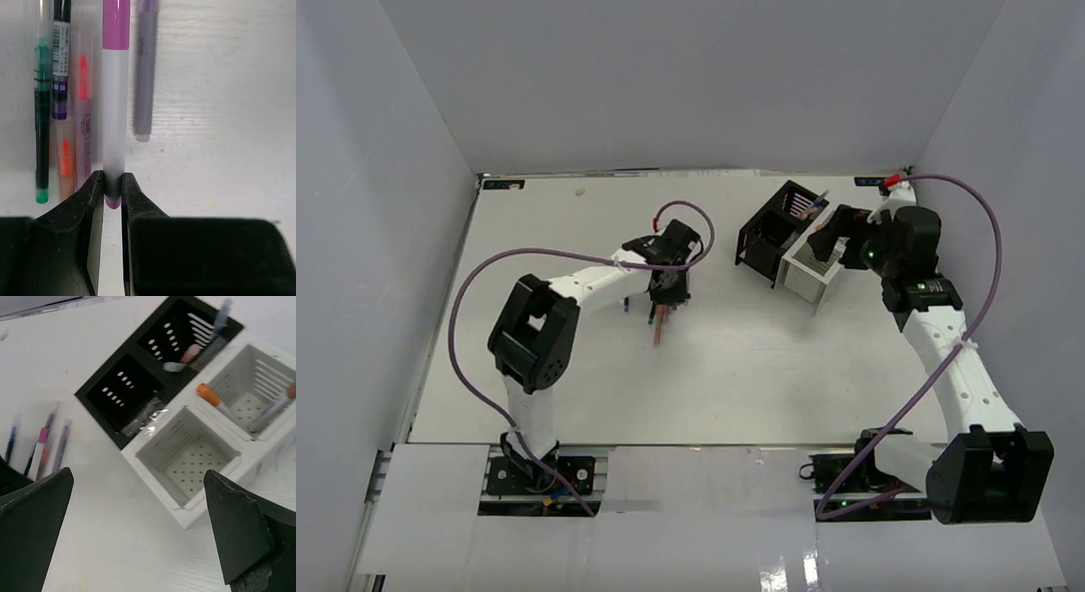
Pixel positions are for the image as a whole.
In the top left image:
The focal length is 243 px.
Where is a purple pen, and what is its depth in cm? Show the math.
Pixel: (145, 74)
Endpoints: (135, 70), (155, 70)
Size in pixels = 155 − 135 = 20 px
Physical size ≈ 1.3 cm
Depth = focal length × physical size / size in pixels = 243 × 1.3 / 20 = 15.8 cm
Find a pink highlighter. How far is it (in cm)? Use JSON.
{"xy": [83, 111], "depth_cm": 16.4}
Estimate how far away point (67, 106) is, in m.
0.161
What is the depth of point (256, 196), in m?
0.211
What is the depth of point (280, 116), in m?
0.182
